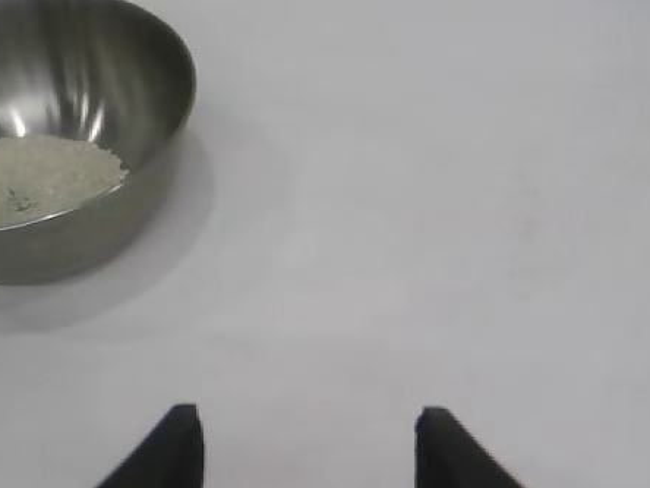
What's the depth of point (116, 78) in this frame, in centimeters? 38.5 centimeters
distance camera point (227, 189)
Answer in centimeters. 36.6 centimeters
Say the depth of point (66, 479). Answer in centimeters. 26.7 centimeters
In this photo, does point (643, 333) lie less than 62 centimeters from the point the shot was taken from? Yes
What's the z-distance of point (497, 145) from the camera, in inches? 15.2 inches
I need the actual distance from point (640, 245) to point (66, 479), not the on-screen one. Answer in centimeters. 25.9 centimeters
